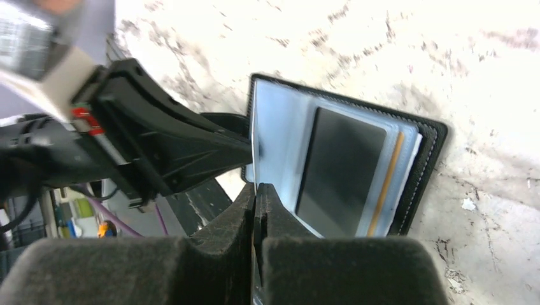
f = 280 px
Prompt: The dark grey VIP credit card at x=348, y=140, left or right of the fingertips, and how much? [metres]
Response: 0.054 metres right, roughly.

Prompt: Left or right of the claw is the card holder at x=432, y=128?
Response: Right!

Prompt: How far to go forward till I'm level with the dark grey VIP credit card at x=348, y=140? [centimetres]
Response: Still 3.5 centimetres.

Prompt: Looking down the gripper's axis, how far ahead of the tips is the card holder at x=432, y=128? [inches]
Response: Estimated 0.7 inches.

